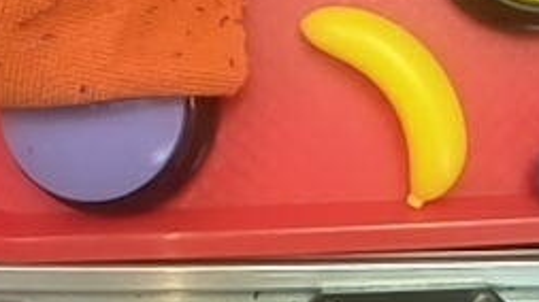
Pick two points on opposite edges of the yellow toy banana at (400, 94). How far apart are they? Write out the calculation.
True size ≈ 8.2 cm
Edges: (346, 8), (455, 183)
Apparent size = √((455 − 346)² + (183 − 8)²) = 206 px
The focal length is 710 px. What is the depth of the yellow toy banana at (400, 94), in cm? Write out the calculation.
Depth = focal length × true size ÷ apparent size = 710 × 8.2 ÷ 206 = 28.3 cm
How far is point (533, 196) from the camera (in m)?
0.290
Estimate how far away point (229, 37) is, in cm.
26.7
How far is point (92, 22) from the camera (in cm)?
23.7
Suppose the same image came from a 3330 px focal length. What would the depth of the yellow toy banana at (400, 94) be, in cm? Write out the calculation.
Depth = focal length × true size ÷ apparent size = 3330 × 8.2 ÷ 206 = 132.6 cm
